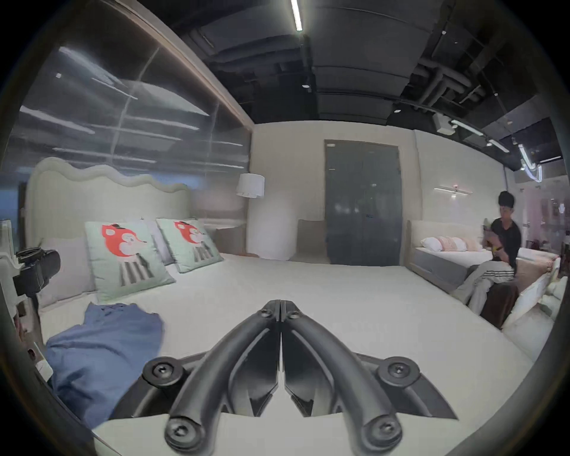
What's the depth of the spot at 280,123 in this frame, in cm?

Maybe 289.0 cm.

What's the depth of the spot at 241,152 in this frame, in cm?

Maybe 270.2 cm.

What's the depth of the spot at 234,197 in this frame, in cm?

Maybe 258.4 cm.

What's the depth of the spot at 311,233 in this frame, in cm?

Maybe 209.6 cm.

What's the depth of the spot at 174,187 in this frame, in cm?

Maybe 130.4 cm.

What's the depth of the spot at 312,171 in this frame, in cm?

Maybe 281.5 cm.

